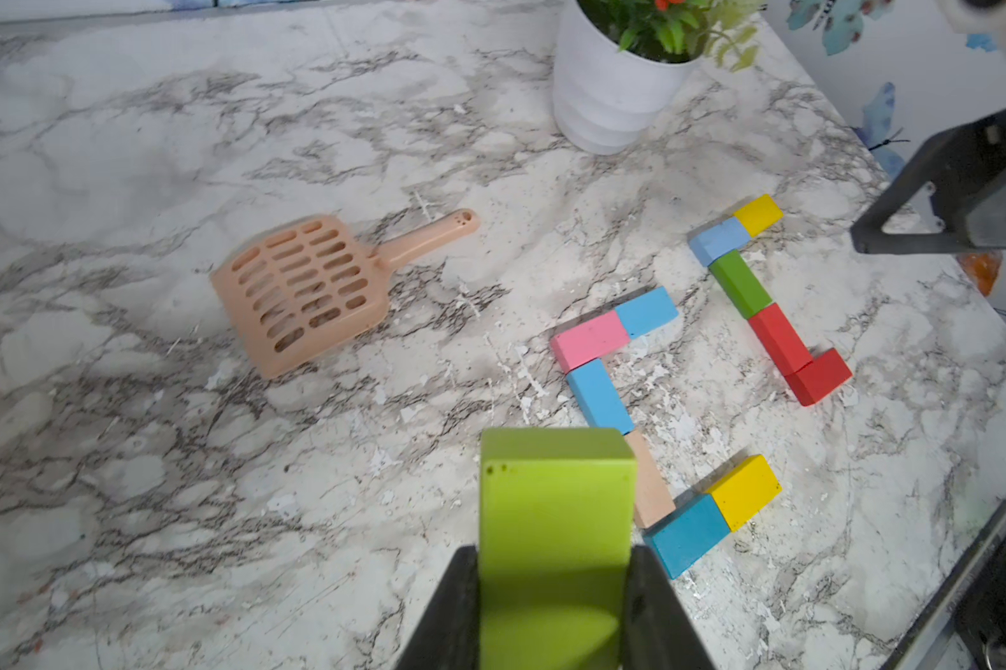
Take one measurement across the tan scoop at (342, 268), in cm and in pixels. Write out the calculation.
Actual span ~ 18.0 cm
Edge pixels: (233, 324), (457, 210)
Apparent span = sqrt((457 - 233)**2 + (324 - 210)**2) = 251 px
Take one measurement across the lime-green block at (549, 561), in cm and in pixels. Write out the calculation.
Actual span ~ 2.9 cm
Edge pixels: (478, 560), (627, 563)
Apparent span = sqrt((627 - 478)**2 + (563 - 560)**2) = 149 px
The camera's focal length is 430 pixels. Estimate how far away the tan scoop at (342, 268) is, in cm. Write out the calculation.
Depth = focal length * actual span / apparent span = 430 * 18.0 / 251 = 30.8 cm
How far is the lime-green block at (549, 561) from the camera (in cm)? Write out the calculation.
Depth = focal length * actual span / apparent span = 430 * 2.9 / 149 = 8.4 cm
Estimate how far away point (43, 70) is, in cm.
32.3
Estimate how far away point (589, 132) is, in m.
0.412
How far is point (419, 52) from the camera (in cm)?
43.1
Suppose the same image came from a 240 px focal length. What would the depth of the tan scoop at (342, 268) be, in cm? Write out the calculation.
Depth = focal length * actual span / apparent span = 240 * 18.0 / 251 = 17.2 cm
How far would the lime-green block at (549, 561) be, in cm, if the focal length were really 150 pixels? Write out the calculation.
Depth = focal length * actual span / apparent span = 150 * 2.9 / 149 = 2.9 cm
